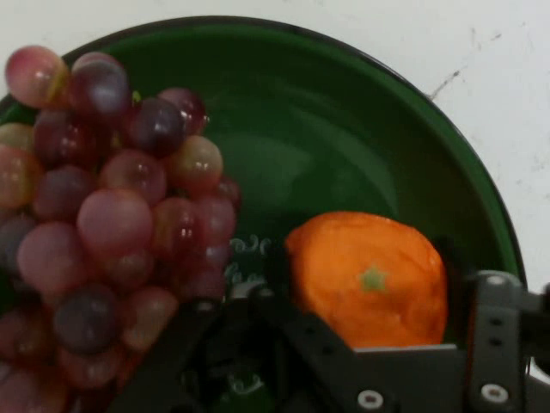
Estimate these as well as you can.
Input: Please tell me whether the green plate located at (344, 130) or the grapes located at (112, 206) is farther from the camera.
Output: green plate
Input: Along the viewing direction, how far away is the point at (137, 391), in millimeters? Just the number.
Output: 104
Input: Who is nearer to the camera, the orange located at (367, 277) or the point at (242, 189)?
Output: orange located at (367, 277)
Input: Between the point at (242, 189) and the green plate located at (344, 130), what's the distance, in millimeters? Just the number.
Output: 50
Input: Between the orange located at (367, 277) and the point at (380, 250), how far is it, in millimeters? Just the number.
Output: 11
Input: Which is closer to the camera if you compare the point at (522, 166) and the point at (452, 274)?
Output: point at (452, 274)
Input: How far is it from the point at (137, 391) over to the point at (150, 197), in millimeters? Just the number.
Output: 73
